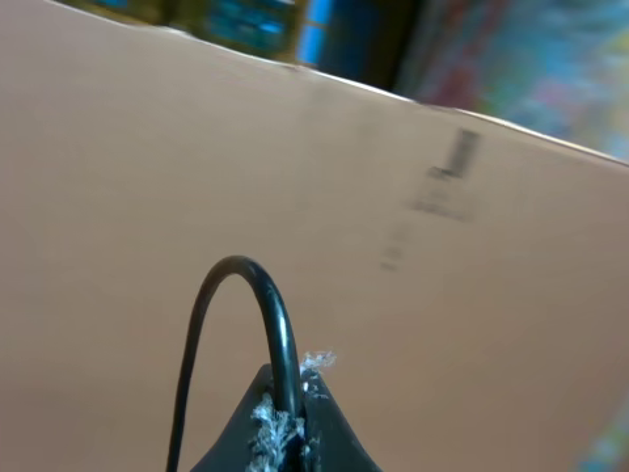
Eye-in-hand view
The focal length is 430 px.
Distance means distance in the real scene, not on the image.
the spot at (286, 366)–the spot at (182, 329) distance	56.6 cm.
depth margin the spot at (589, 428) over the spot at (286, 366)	84.8 cm.
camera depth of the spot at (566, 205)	67.6 cm.
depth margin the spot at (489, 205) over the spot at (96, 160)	15.6 cm.
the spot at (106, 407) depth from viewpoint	62.3 cm.
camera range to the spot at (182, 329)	60.4 cm.
